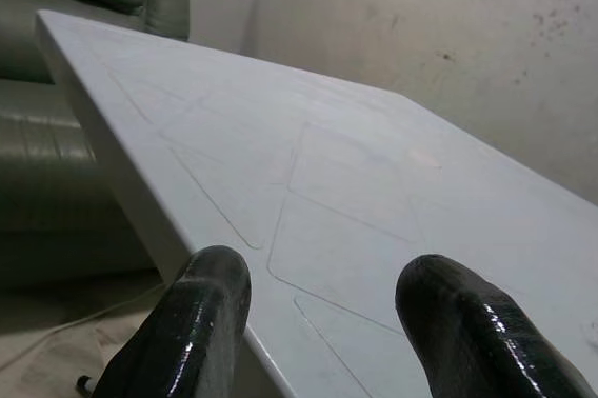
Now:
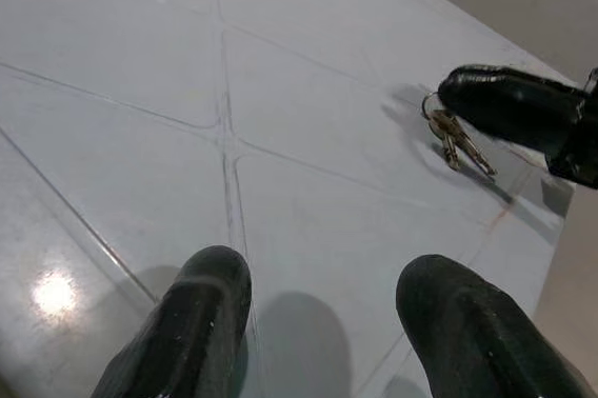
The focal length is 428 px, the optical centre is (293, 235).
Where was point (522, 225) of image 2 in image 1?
out of view
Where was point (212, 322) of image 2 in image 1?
on the gripper
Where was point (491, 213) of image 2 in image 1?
out of view
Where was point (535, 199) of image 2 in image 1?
out of view
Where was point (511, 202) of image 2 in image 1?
out of view
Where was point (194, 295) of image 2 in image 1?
on the gripper
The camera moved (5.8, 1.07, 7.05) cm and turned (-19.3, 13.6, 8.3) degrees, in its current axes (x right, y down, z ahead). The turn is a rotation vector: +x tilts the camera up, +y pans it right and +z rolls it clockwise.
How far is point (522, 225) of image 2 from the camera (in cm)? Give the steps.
Match in image 1: out of view, so can't triangulate
Depth ≈ 23.0 cm
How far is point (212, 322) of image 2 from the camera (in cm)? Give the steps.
Match in image 1: it moves with the camera, so can't triangulate
Depth ≈ 7.1 cm
